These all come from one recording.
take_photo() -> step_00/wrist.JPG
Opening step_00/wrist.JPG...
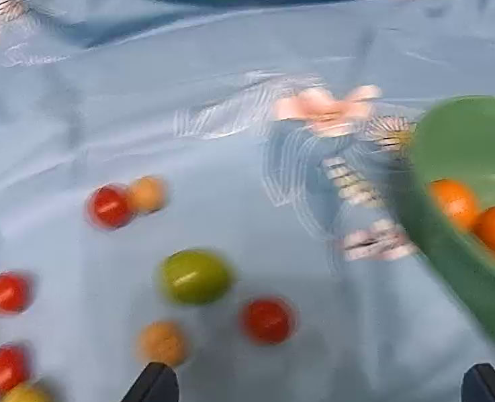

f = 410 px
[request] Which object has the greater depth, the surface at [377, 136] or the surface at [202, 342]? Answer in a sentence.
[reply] Between the surface at [377, 136] and the surface at [202, 342], the object deeper in the scene is the surface at [377, 136].
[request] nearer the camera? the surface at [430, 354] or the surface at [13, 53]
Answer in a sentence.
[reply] Weighing the surface at [430, 354] against the surface at [13, 53] for camera distance, the nearer is the surface at [430, 354].
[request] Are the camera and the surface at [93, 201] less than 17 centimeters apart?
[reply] no
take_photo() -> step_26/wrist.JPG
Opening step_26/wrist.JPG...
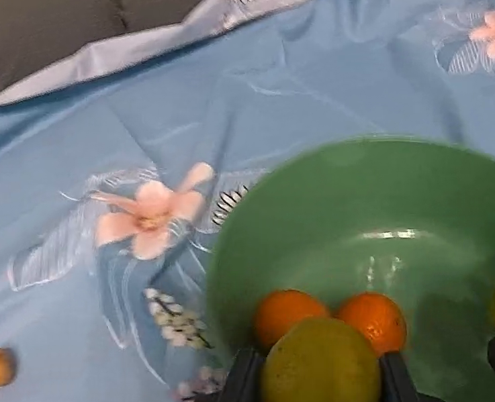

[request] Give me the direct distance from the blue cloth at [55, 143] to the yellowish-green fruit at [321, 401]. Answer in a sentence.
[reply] The 3D distance between the blue cloth at [55, 143] and the yellowish-green fruit at [321, 401] comes to 44.9 centimeters.
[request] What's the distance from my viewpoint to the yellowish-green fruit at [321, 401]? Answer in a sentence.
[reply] The yellowish-green fruit at [321, 401] lies at roughly 8.9 centimeters from the camera.
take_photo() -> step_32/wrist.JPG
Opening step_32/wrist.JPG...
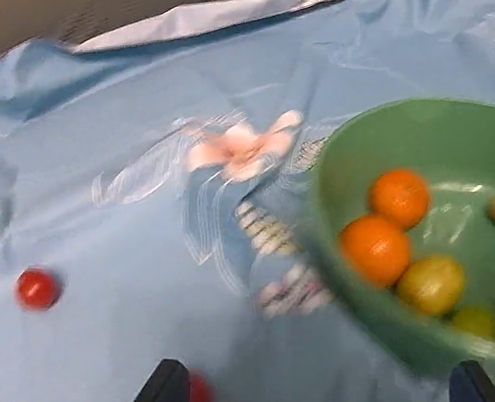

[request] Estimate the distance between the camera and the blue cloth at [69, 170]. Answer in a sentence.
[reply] The z-distance from the camera to the blue cloth at [69, 170] is 37.3 centimeters.
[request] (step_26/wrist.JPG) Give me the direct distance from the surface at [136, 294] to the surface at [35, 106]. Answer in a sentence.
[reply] distance from the surface at [136, 294] to the surface at [35, 106] is roughly 37.0 centimeters
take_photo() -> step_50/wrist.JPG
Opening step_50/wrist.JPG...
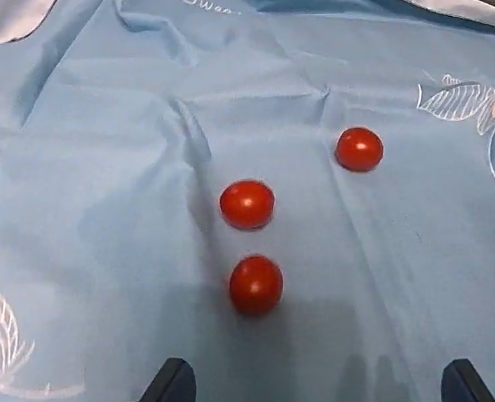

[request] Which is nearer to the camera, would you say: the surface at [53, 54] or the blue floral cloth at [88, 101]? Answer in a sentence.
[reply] Of the surface at [53, 54] and the blue floral cloth at [88, 101], nearest the camera position is the blue floral cloth at [88, 101].
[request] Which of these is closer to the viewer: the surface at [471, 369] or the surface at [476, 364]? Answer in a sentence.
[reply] Of the surface at [471, 369] and the surface at [476, 364], the one in front from the camera's view is the surface at [471, 369].
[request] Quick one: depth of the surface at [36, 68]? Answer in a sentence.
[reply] From the lens, the surface at [36, 68] is about 33.1 centimeters away.
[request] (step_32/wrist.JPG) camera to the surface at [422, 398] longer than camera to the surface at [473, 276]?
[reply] no
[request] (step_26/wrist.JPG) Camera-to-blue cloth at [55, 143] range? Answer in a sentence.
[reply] In camera coordinates, the blue cloth at [55, 143] has a depth of 44.6 centimeters.
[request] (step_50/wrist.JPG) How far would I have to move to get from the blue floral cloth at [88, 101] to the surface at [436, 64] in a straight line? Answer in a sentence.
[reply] As the crow flies, the blue floral cloth at [88, 101] to the surface at [436, 64] is 37.3 centimeters.
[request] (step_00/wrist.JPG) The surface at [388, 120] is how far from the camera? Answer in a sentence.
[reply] The image puts the surface at [388, 120] at a depth of 37.4 centimeters.
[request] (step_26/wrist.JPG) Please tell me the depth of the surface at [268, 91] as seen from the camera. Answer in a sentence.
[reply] Relative to the camera, the surface at [268, 91] sits at a depth of 46.4 centimeters.
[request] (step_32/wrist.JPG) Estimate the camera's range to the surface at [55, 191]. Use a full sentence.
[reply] The camera's distance to the surface at [55, 191] comes out to 33.3 centimeters.
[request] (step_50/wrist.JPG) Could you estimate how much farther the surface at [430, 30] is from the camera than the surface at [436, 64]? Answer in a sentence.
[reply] Seen from the camera, the surface at [430, 30] lies further off than the surface at [436, 64] by about 9.0 centimeters.
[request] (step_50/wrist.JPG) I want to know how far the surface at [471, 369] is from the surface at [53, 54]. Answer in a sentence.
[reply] The vector from the surface at [471, 369] to the surface at [53, 54] has a length of 41.5 centimeters.
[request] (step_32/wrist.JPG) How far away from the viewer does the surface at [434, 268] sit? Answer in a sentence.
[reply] Judging by eye, the surface at [434, 268] is 21.0 centimeters from the camera.
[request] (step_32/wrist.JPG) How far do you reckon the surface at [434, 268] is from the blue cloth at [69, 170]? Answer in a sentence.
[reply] From the surface at [434, 268] to the blue cloth at [69, 170] it is 32.9 centimeters.
